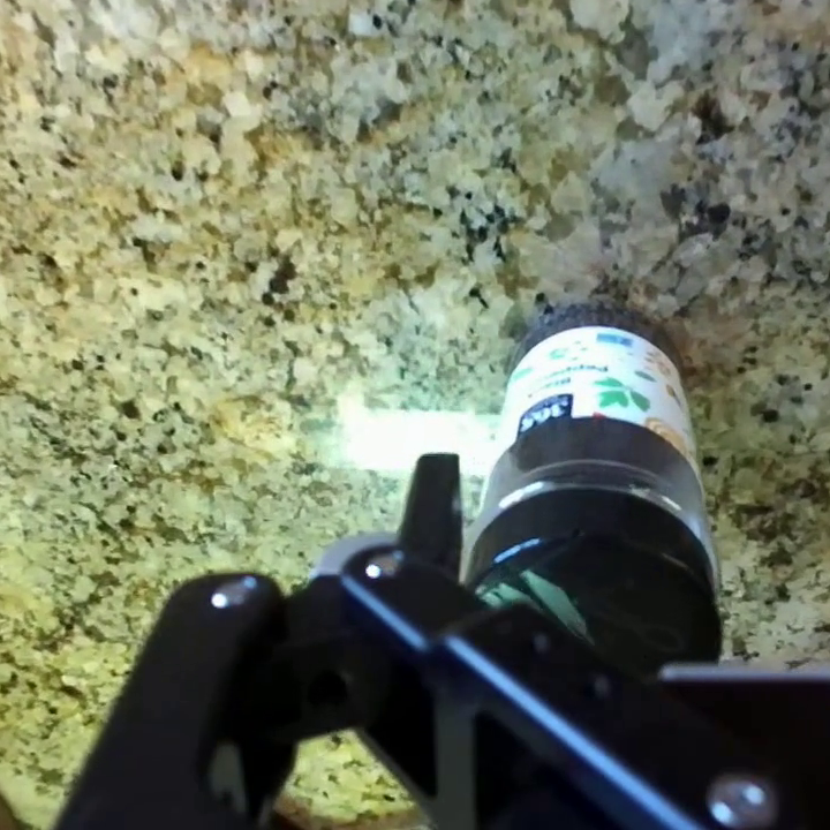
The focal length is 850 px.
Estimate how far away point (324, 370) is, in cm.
34.5
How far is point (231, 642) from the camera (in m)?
0.10
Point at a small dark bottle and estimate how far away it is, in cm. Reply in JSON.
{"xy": [589, 545], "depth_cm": 19.2}
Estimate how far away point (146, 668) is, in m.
0.09
